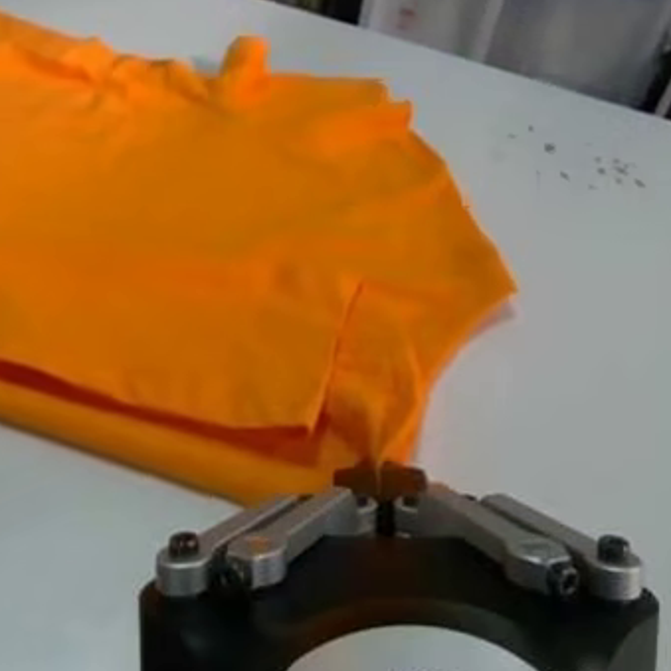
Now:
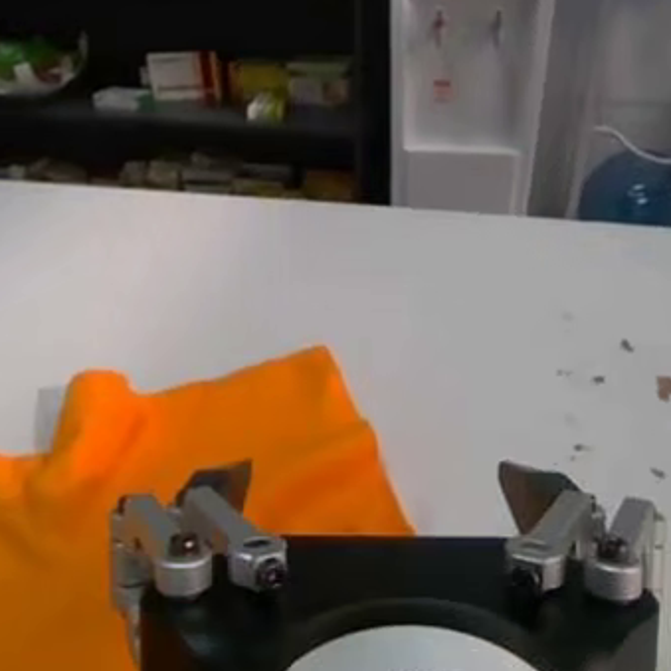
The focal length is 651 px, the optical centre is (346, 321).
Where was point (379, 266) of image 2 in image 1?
[385, 61]
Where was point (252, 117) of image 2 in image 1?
hidden
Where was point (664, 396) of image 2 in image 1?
[550, 151]
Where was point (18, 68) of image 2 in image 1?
out of view
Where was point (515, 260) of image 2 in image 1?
[473, 80]
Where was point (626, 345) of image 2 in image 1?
[534, 129]
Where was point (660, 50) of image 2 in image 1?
[587, 38]
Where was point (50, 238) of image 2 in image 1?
out of view
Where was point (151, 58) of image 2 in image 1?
out of view
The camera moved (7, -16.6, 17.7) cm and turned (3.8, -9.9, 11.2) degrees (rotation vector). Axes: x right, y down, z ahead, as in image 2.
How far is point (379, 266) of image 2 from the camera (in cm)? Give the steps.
In image 1: (385, 61)
Lens distortion: small
With the camera's turn undone = (385, 61) rotated by (-3.8, 9.9, -11.2) degrees = (450, 92)
Parallax in y = 92 − 266 = -174 px
Pixels from centre = 92 − 321 = -229 px
Depth = (focal length × move down − pixels from centre × move ahead) ÷ parallax = (651 × (-16.6) − (-229) × 17.7) ÷ (-174) = (-10806.6 − (-4053.3)) ÷ (-174) = -6753.3 ÷ (-174) = 38.8 cm
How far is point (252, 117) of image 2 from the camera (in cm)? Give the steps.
In image 1: hidden, so can't triangulate
Estimated depth ≈ 152.6 cm
